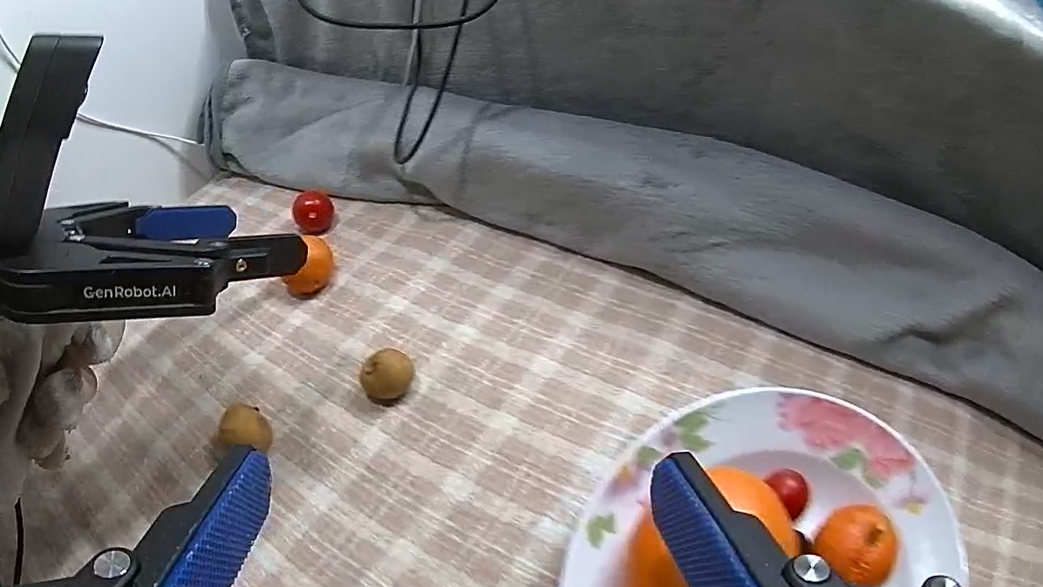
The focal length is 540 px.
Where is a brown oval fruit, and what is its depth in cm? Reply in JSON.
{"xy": [386, 375], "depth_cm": 25.9}
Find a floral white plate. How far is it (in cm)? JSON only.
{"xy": [846, 453], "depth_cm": 18.4}
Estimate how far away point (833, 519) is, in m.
0.16
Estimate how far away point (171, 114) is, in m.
0.42
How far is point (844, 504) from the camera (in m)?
0.18
